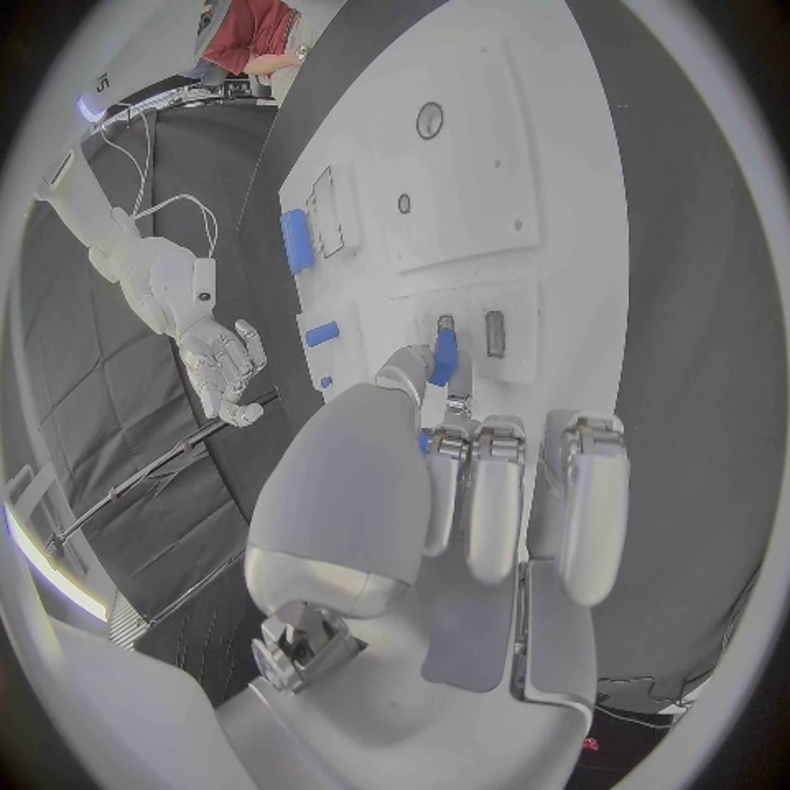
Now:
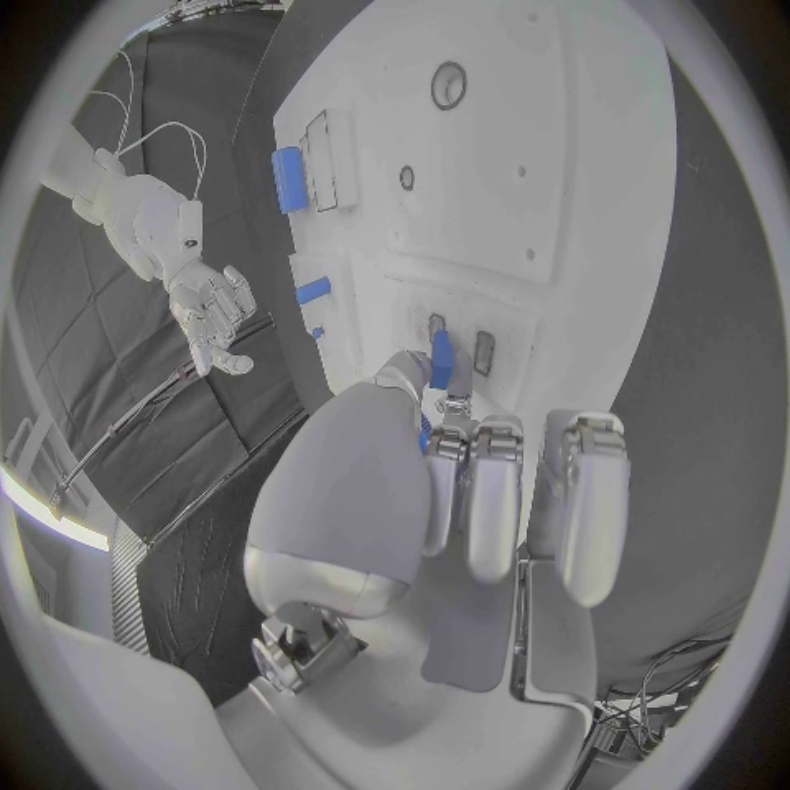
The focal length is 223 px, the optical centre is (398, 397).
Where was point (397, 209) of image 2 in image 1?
[398, 233]
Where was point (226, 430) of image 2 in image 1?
[231, 511]
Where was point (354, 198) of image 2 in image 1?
[357, 240]
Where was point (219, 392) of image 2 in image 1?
[224, 471]
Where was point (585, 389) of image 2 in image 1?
[595, 331]
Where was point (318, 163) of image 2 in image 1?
[324, 214]
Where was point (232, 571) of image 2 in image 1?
[238, 657]
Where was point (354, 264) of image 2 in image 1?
[360, 302]
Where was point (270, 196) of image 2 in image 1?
[276, 266]
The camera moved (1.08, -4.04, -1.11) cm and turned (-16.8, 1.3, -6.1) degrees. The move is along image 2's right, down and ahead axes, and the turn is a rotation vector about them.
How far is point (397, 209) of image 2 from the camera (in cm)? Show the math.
Same point in image 1: (398, 233)
Lens distortion: too large to triangulate
Depth ~ 13.1 cm
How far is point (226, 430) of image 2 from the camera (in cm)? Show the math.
Same point in image 1: (231, 511)
Lens distortion: too large to triangulate
Depth ~ 96.0 cm
